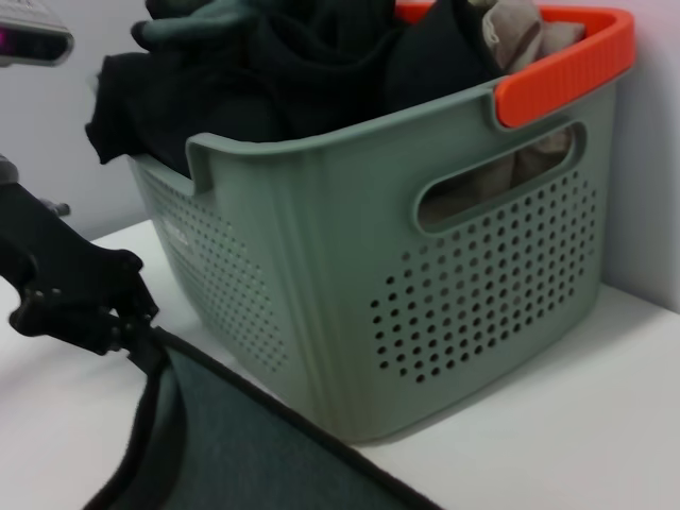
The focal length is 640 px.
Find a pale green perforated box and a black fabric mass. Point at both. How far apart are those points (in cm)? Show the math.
Pale green perforated box: at (372, 319), depth ≈ 33.2 cm
Black fabric mass: at (317, 68), depth ≈ 35.5 cm
Gap across the image ≈ 13.9 cm
Depth gap = 35.5 - 33.2 = 2.3 cm
Straight-line distance = sqrt(gap across the image^2 + depth gap^2) = sqrt(13.9^2 + 2.3^2) = 14.1 cm
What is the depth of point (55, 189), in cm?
68.0
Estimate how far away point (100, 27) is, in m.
0.654
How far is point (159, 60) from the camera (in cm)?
44.1
